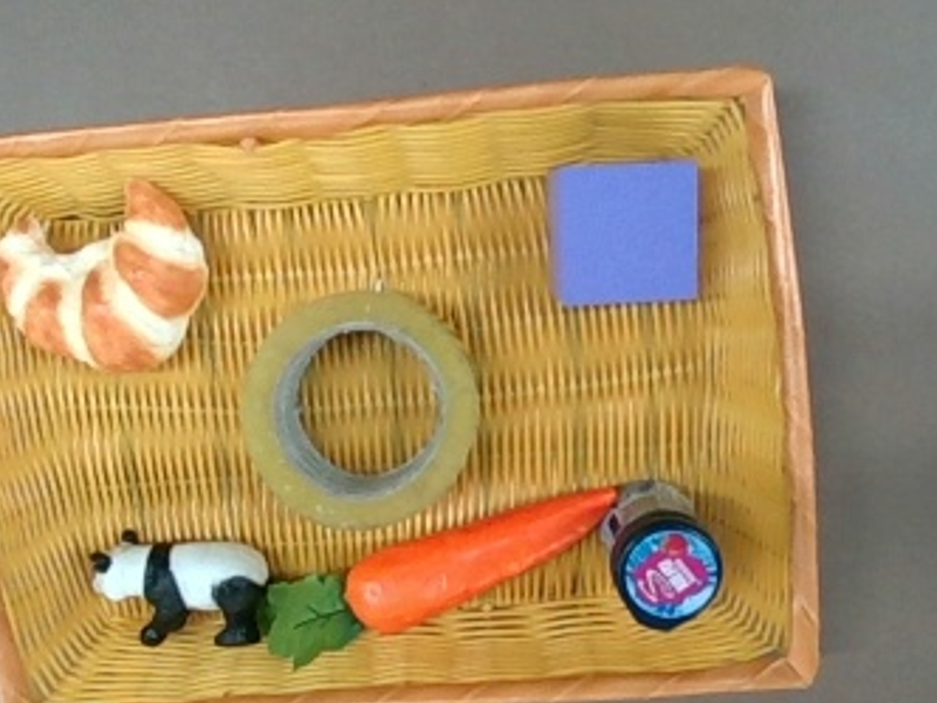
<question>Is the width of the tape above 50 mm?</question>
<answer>Yep</answer>
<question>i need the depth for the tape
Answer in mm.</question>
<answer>From where the picture was taken, the tape is about 517 mm away.</answer>
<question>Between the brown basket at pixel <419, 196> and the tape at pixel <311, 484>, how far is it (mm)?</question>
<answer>A straight line from the tape at pixel <311, 484> to the brown basket at pixel <419, 196> would be 151 mm long.</answer>
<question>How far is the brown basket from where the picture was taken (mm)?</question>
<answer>Along the camera's viewing axis, the brown basket is 541 mm out.</answer>
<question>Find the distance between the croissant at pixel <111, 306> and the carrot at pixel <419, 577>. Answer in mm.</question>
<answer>The 3D distance between the croissant at pixel <111, 306> and the carrot at pixel <419, 577> comes to 194 mm.</answer>
